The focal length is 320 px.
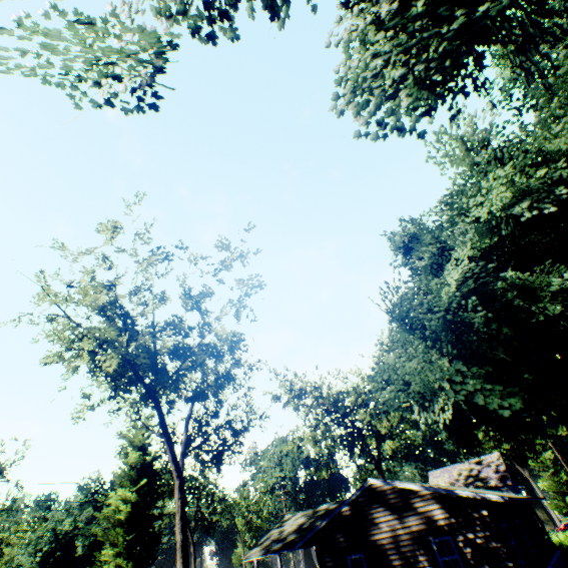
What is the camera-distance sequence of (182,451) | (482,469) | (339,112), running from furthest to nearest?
(482,469) → (182,451) → (339,112)

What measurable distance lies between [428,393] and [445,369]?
130 inches

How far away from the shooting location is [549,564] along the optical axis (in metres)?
21.7

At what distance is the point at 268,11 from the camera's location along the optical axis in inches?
265

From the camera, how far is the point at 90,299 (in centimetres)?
1802

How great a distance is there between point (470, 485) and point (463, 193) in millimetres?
47073

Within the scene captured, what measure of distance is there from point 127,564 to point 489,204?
34823 millimetres

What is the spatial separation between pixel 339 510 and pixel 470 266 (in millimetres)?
16430

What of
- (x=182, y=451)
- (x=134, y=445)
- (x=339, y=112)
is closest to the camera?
(x=339, y=112)

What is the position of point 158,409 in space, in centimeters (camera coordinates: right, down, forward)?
(-782, 779, 1975)

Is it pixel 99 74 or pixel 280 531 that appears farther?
pixel 280 531

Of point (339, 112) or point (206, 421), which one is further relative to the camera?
point (206, 421)

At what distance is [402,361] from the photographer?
2536cm

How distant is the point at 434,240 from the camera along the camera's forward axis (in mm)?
25248

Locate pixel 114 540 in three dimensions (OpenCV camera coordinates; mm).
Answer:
(-12992, 19611, 24283)

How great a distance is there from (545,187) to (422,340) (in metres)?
10.8

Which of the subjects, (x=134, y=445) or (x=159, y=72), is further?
(x=134, y=445)

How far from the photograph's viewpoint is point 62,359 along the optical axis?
2276 cm

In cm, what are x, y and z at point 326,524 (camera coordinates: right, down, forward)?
(256, 1488, 2018)

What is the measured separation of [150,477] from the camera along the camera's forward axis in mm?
28080

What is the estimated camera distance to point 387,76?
827cm

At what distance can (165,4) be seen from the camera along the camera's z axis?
23.8 feet

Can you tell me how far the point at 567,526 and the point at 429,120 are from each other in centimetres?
7046
